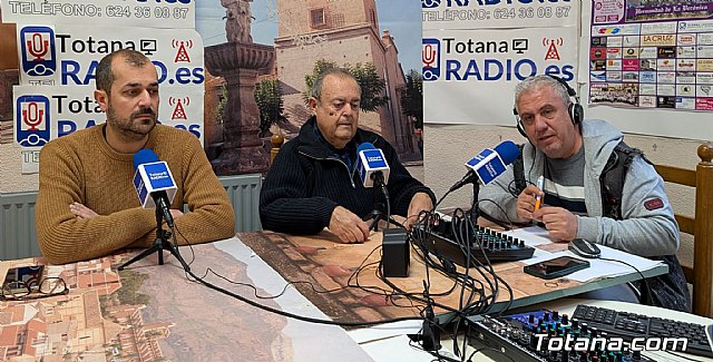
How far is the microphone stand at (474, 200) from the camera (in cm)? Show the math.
Edges: (474, 181), (474, 224)
True span parallel to the image plane ≈ 13.5 cm
Span in the image = 224 − 181 = 43 px
Focal length ≈ 640 px
Distance = focal length × true span / span in the image = 640 × 13.5 / 43 = 200.9 cm
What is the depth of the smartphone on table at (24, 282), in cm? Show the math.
Edges: (0, 287), (40, 284)
True span parallel to the image plane ≈ 10.5 cm
Span in the image = √((40 − 0)² + (287 − 284)²) = 40 px
Distance = focal length × true span / span in the image = 640 × 10.5 / 40 = 168.0 cm
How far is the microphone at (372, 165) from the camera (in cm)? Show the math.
Edges: (369, 142), (369, 188)
True span parallel to the image plane ≈ 14.5 cm
Span in the image = 188 − 142 = 46 px
Distance = focal length × true span / span in the image = 640 × 14.5 / 46 = 201.7 cm
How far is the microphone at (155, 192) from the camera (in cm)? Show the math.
Edges: (142, 149), (171, 227)
True span parallel to the image plane ≈ 22.1 cm
Span in the image = √((171 − 142)² + (227 − 149)²) = 83 px
Distance = focal length × true span / span in the image = 640 × 22.1 / 83 = 170.4 cm
